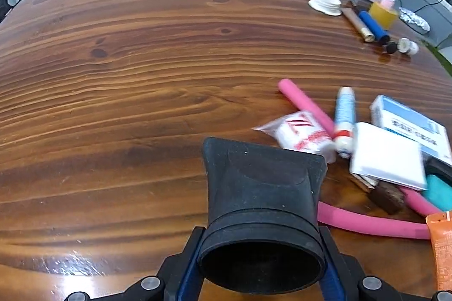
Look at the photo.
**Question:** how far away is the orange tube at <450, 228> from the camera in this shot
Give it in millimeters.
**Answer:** 146 millimeters.

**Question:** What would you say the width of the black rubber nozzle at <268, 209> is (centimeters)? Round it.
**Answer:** 4 centimeters.

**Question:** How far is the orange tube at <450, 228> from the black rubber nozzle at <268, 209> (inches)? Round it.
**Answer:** 6 inches.

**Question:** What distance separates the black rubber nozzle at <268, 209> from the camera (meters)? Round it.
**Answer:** 0.09 meters.

